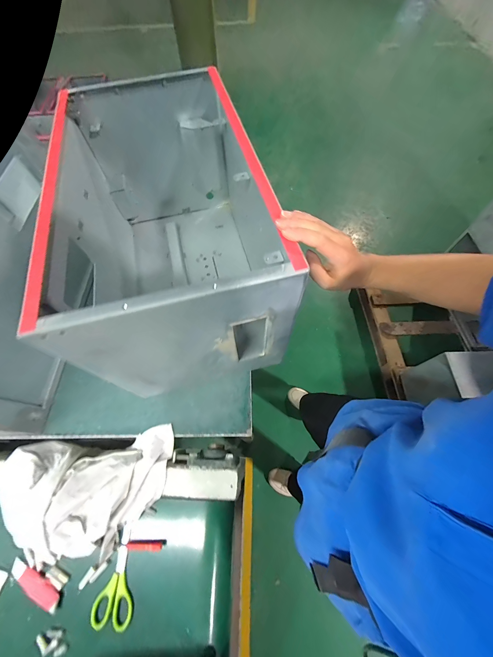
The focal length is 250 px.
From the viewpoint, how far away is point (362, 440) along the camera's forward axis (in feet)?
1.152

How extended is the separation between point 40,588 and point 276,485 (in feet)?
2.725

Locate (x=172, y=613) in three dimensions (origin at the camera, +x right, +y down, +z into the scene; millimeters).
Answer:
(-111, 427, 374)

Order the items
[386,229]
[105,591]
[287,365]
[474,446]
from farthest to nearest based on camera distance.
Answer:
[386,229]
[287,365]
[105,591]
[474,446]

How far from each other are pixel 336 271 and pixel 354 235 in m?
1.554

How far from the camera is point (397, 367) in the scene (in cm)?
115.3

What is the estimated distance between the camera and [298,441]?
3.772 ft

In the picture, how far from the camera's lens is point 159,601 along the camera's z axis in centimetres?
38.2

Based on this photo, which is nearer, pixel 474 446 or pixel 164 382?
pixel 474 446

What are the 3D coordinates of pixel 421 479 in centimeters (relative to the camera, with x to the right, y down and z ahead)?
(14.0, 12.1, 20.0)

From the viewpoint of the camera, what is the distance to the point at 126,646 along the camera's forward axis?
36.5 centimetres

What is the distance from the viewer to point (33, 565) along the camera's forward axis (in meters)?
0.402

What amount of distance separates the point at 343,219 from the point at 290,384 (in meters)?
1.212

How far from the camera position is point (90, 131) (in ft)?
1.762

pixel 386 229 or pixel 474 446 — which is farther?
pixel 386 229

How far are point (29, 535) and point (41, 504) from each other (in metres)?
0.044

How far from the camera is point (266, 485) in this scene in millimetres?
1058

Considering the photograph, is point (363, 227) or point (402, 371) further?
point (363, 227)

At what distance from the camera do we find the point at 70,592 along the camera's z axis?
39.2cm

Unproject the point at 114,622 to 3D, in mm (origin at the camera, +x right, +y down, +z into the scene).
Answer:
(-196, 435, 370)

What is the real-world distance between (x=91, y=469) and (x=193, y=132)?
28.01 inches

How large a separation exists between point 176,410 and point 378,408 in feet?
1.241

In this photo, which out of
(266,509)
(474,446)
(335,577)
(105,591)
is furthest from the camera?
(266,509)
